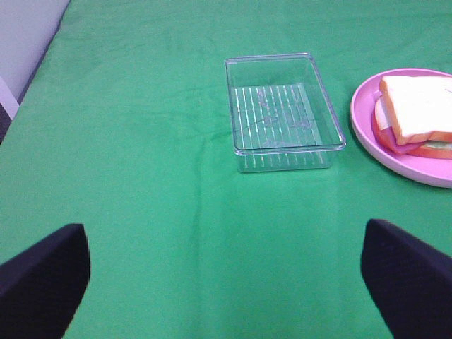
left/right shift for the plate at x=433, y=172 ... 264 millimetres to the right.
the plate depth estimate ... 437 millimetres.
